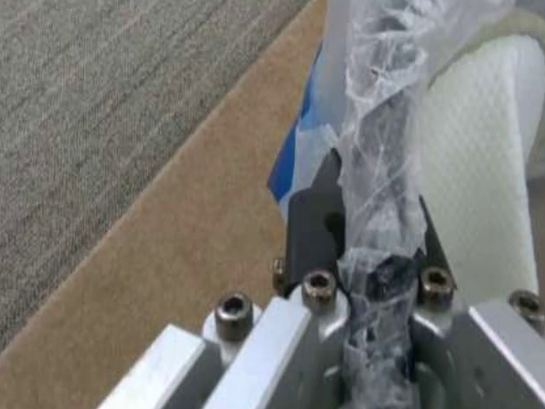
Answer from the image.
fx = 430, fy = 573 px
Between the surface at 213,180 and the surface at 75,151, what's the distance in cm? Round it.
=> 16
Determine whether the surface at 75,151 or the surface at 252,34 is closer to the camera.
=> surface at 75,151
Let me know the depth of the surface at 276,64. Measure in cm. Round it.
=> 59
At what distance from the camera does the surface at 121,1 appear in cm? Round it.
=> 61
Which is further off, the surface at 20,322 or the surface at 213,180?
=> surface at 213,180
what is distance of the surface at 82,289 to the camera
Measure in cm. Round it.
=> 45
